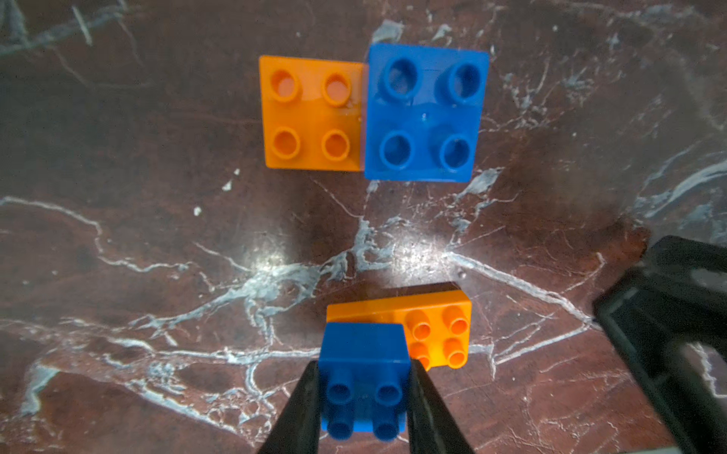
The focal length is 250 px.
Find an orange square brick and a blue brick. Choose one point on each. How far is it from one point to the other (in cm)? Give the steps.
Orange square brick: at (309, 90), depth ≈ 8.1 cm
Blue brick: at (425, 93), depth ≈ 6.7 cm
Difference across the image ≈ 3.4 cm
Depth difference = 8.1 - 6.7 = 1.4 cm
Distance = √(difference across the image² + depth difference²) = √(3.4² + 1.4²) = 3.7 cm
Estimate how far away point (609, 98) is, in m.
0.102
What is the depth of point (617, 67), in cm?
9.8
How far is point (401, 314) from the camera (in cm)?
10.9
